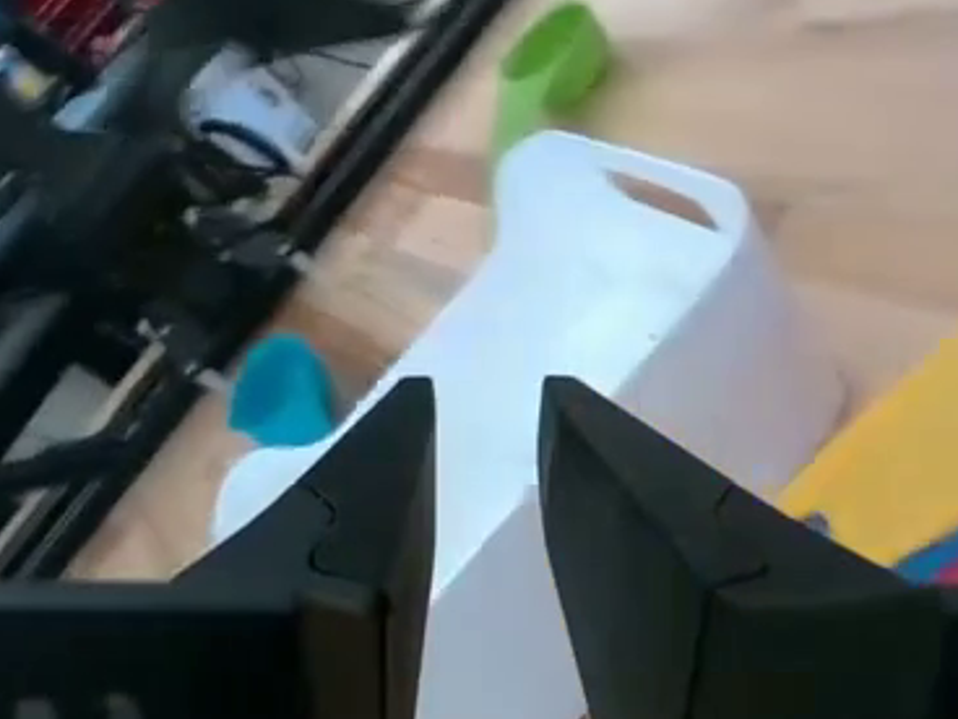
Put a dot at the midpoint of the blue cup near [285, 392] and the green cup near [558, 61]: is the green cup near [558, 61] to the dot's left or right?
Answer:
right
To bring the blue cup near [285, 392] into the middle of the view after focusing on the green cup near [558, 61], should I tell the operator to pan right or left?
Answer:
left
